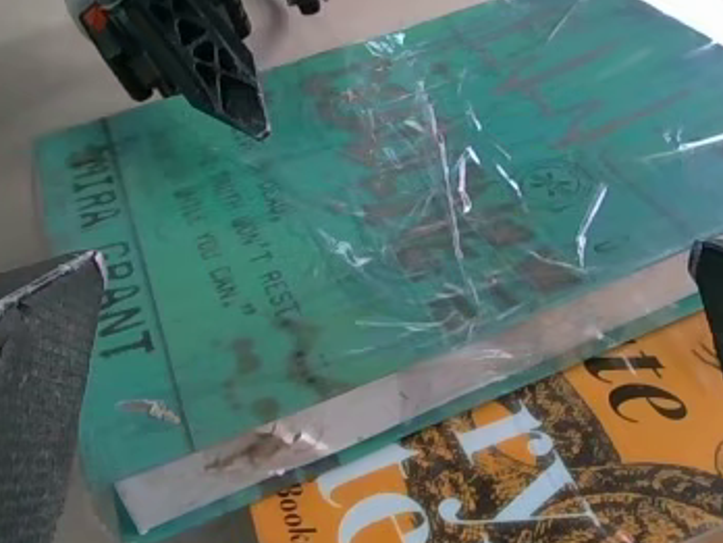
measured depth of the point at (190, 144): 296 millimetres
the point at (572, 415) distance from lens: 229 millimetres
distance camera to the point at (244, 404): 211 millimetres
the point at (202, 388) depth (from camera): 215 millimetres
depth reading for the point at (422, 219): 251 millimetres
